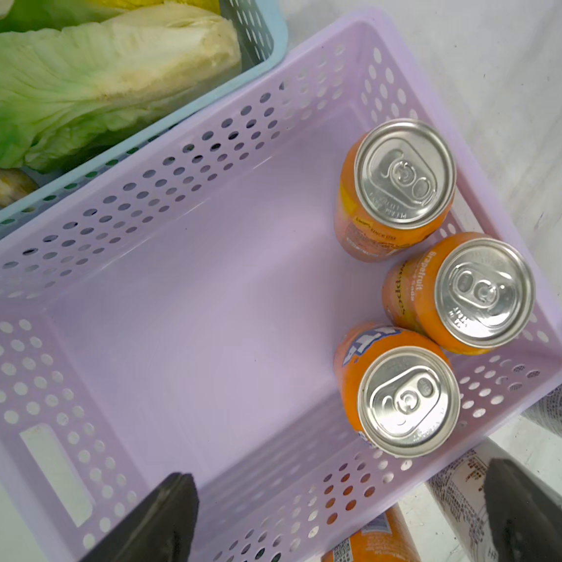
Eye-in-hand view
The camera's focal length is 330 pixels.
The orange can at (399, 170) within 6 centimetres of the fingers' ends?

no

The lilac basket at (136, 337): nearer than 40 centimetres to the end effector's fingertips?

yes

